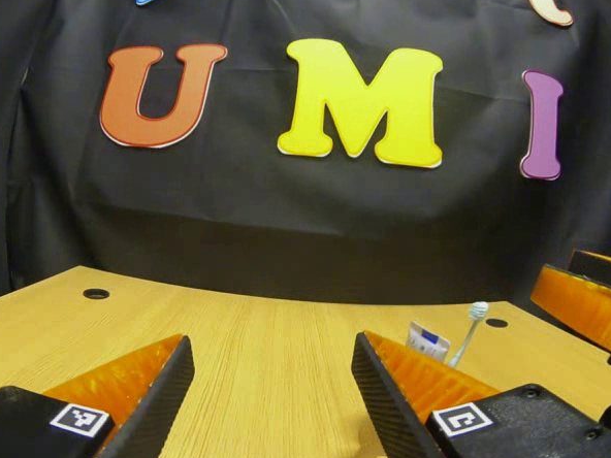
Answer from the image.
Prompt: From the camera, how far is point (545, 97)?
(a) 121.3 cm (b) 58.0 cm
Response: b

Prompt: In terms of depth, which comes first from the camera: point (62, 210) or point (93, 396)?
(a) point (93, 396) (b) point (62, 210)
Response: a

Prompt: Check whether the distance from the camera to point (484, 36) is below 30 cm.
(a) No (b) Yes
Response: a

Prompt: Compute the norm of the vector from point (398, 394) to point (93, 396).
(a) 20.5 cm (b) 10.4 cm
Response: b

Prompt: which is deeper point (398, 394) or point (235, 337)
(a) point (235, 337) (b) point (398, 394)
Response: a

